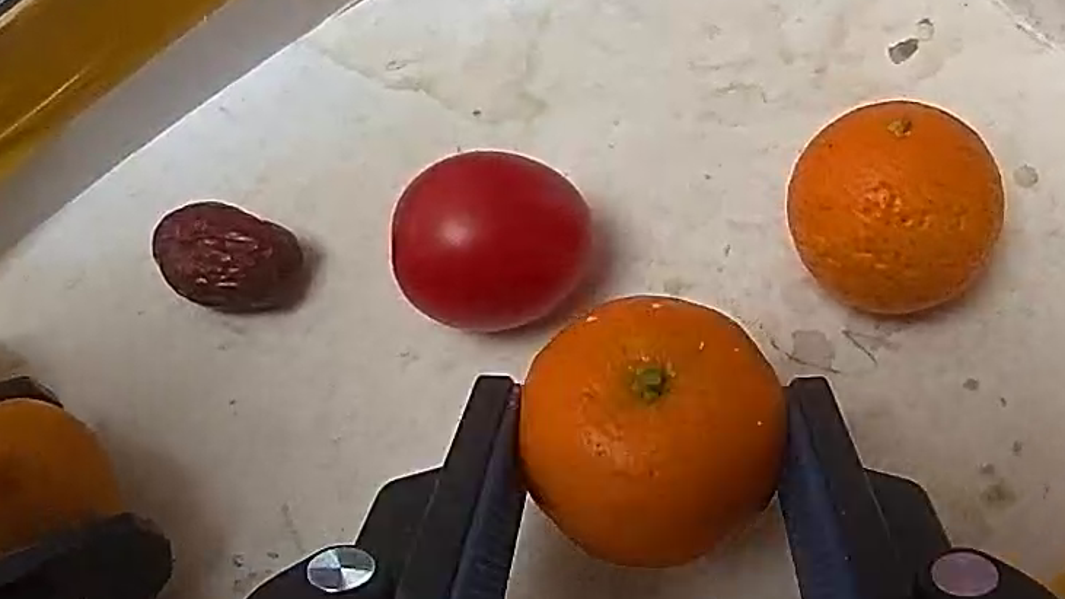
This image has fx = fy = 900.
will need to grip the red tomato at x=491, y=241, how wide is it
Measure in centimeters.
3.4 centimeters

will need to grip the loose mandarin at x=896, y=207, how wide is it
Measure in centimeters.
3.5 centimeters

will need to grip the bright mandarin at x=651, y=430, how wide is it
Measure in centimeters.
3.3 centimeters

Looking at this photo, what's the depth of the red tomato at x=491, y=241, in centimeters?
13.6 centimeters

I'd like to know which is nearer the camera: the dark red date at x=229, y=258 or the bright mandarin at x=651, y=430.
the bright mandarin

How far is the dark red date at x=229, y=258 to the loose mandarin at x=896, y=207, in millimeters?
114 millimeters

